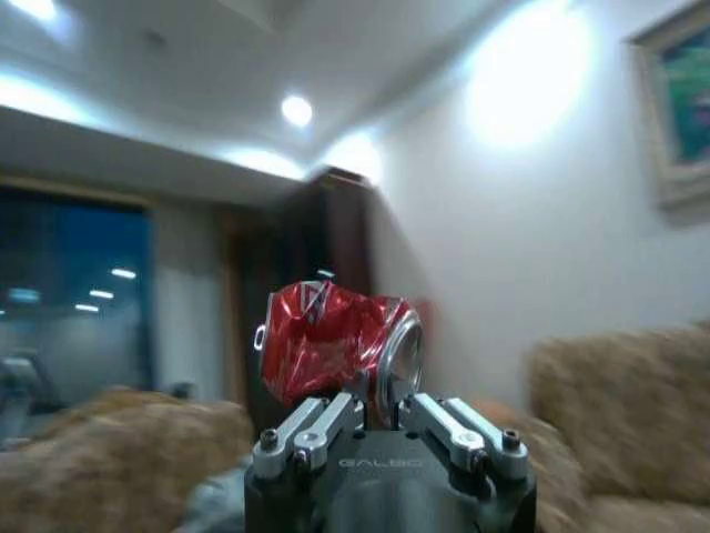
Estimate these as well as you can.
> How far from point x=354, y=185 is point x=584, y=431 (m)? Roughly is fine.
About 1.79m.
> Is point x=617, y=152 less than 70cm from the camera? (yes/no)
No.
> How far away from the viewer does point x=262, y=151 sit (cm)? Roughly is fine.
About 282cm.
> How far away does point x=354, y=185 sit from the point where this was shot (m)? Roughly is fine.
About 2.58m.
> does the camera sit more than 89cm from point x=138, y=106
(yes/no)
Yes.
